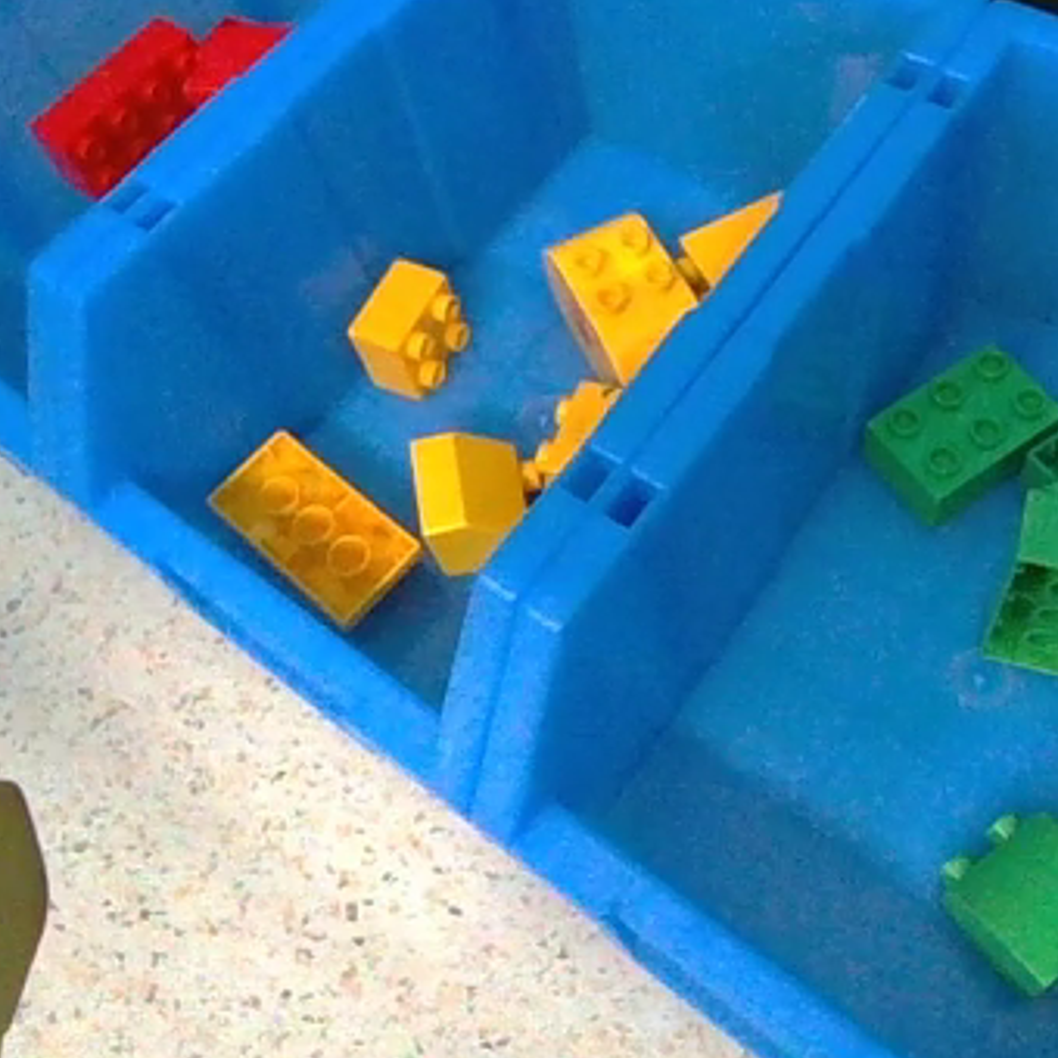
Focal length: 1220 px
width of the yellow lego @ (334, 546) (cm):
3.1
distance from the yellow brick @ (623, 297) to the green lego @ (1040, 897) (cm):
19.2
